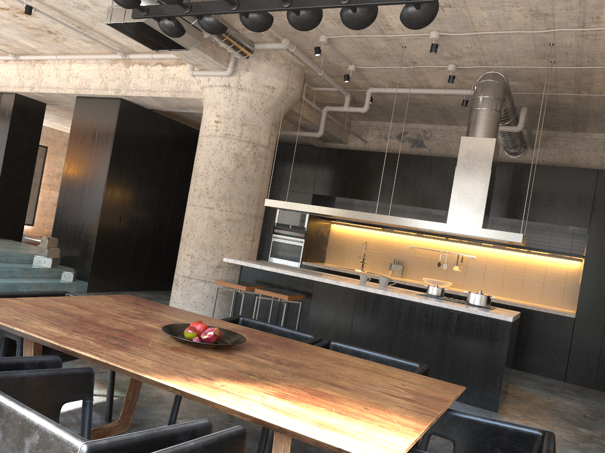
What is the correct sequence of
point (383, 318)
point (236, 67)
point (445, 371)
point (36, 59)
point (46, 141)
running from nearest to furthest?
point (445, 371) → point (383, 318) → point (236, 67) → point (36, 59) → point (46, 141)

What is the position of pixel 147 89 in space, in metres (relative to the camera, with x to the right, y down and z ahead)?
(-2.25, -1.98, 7.60)

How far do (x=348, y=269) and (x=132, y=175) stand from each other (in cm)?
415

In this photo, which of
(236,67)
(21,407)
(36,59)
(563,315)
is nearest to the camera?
(21,407)

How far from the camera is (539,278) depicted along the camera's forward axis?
8.48 meters

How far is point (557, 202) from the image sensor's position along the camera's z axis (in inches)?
297

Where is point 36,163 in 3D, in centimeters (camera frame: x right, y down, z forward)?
(-822, -197, 1621)

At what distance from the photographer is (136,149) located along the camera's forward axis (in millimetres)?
8429

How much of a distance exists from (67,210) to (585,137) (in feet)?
27.4

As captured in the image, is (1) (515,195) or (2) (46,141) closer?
(1) (515,195)

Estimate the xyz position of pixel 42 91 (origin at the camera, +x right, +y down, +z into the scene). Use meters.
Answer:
(-4.29, -2.23, 8.66)

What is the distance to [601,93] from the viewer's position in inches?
259

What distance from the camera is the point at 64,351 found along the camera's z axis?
7.32ft

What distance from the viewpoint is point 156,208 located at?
29.6 ft

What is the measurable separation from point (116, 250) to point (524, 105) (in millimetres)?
6578

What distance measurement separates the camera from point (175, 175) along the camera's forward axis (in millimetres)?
9319

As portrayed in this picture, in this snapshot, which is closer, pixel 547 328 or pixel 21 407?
pixel 21 407

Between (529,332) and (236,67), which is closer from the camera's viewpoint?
(236,67)

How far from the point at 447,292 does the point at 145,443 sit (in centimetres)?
713

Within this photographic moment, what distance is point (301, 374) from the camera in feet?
7.87

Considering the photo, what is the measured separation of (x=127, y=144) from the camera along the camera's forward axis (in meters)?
8.26

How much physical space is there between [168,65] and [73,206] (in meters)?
2.72

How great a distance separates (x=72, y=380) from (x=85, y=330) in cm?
50
